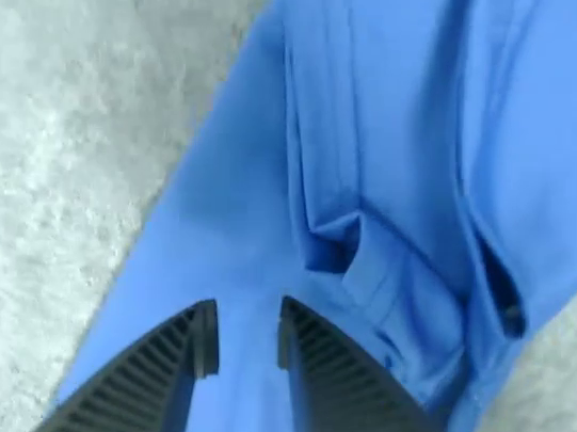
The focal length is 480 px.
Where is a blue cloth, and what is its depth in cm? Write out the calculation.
Location: (381, 171)
Edge pixels: (199, 131), (547, 320)
Apparent size = √((547 - 199)² + (320 - 131)²) = 396 px
True size ≈ 13.1 cm
Distance = focal length · true size / apparent size = 480 · 13.1 / 396 = 15.9 cm
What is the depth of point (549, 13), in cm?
14.3
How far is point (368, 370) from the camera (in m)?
0.100
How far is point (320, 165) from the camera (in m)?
0.158
